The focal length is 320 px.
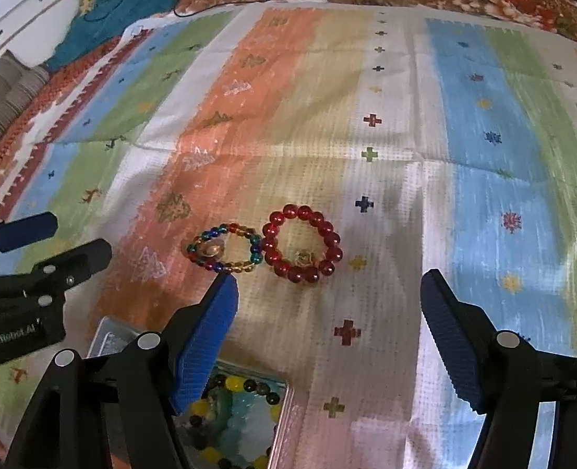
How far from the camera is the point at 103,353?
0.193 metres

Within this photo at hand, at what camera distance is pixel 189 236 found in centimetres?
30.1

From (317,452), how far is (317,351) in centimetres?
7.8

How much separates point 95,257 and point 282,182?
0.651ft

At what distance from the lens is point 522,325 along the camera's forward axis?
199 mm

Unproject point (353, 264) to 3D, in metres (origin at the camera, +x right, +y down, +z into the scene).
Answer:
(0.052, 0.025, 0.256)

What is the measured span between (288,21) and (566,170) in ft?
1.693

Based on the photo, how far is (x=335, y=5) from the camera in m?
0.518

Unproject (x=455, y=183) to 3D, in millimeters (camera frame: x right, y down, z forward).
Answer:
(156, -46, 269)

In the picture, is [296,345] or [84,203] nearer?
[296,345]

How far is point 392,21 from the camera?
1.511 feet

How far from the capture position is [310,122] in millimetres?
344

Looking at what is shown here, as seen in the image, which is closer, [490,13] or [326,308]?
[326,308]

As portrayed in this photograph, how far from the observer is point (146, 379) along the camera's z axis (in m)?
0.070

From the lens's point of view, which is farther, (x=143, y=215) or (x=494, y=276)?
(x=143, y=215)

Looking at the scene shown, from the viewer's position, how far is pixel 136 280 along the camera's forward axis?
11.01 inches

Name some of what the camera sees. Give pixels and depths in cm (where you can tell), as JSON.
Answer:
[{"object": "multicolour bead bracelet", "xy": [226, 249]}, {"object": "red bead bracelet", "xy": [302, 243]}, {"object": "metal tin", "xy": [278, 457], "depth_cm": 18.0}]

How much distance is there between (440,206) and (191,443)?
288 millimetres
